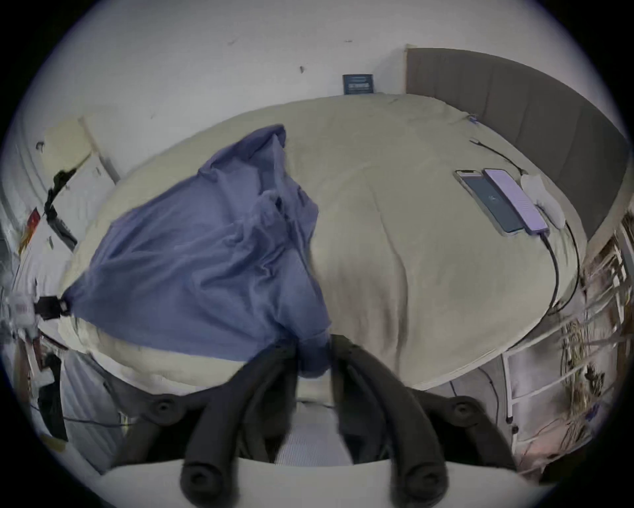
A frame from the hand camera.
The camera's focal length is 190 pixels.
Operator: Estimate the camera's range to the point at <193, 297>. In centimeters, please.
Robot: 19.6 cm
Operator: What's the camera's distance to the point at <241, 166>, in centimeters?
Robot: 30.2 cm
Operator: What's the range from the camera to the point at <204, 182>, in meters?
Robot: 0.320 m
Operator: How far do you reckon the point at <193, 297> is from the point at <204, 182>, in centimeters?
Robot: 24.5 cm
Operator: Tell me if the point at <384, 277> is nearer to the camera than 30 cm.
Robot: Yes
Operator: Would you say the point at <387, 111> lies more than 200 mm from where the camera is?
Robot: Yes
